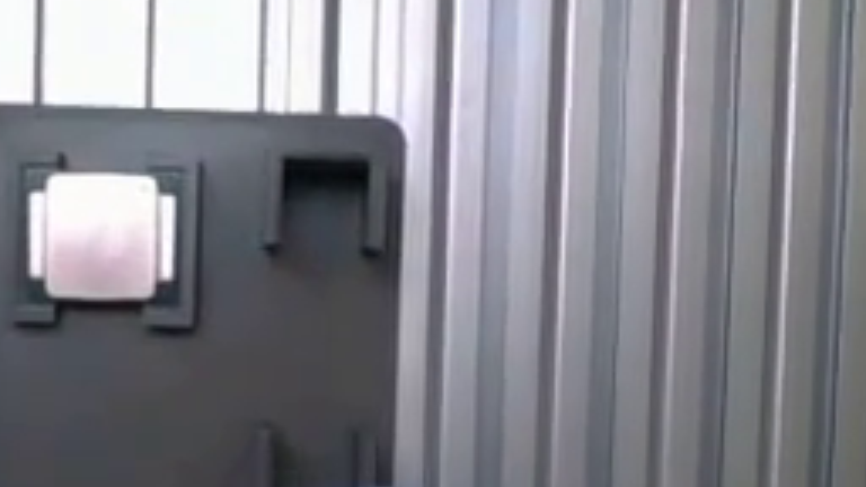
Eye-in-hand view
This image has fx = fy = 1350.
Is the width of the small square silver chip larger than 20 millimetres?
yes
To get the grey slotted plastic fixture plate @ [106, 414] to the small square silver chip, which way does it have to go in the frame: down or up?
up
